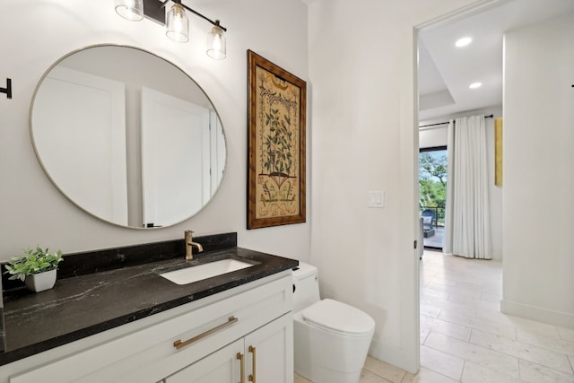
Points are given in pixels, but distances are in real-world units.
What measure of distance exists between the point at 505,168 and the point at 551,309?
4.54ft

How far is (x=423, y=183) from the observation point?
5.75 m

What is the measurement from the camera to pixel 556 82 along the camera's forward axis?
2402mm

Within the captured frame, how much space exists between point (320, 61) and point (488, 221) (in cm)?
447

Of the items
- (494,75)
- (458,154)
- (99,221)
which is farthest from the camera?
(458,154)

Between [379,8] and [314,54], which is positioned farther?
[314,54]

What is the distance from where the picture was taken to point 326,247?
88.8 inches

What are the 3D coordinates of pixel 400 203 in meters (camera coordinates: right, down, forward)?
(0.79, 0.08, 1.81)

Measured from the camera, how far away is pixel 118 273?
3.72 feet

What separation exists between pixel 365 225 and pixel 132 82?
1.75 meters

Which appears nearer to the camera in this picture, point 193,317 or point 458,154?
point 193,317

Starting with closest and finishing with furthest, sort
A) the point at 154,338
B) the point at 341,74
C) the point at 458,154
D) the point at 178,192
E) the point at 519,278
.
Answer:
the point at 154,338 → the point at 178,192 → the point at 341,74 → the point at 519,278 → the point at 458,154

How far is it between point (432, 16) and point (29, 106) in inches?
87.4

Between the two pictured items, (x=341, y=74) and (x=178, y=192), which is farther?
(x=341, y=74)

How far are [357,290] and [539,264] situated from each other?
1.92 m

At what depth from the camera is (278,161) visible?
79.6 inches

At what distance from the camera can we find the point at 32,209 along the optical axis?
101 cm

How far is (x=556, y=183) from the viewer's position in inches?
94.5

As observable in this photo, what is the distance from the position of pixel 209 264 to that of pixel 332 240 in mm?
1158

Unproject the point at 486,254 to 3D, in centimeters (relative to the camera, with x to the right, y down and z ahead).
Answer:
(358, 113, 463)

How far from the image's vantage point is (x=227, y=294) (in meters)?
1.02

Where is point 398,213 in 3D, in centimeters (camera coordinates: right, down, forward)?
(79, 15, 182)

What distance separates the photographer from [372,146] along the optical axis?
195 cm
